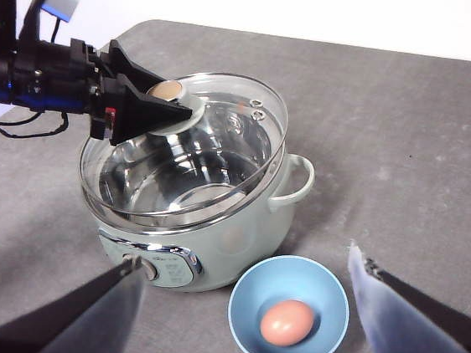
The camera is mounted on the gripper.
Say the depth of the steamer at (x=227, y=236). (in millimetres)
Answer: It's 379 millimetres away.
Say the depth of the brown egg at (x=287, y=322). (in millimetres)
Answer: It's 384 millimetres away.
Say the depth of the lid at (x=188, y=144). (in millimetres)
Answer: It's 518 millimetres away.
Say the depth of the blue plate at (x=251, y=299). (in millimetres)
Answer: It's 418 millimetres away.
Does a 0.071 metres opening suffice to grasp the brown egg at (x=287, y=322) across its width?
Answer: Yes
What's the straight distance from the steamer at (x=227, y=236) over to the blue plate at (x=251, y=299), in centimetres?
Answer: It comes to 8.7 centimetres.
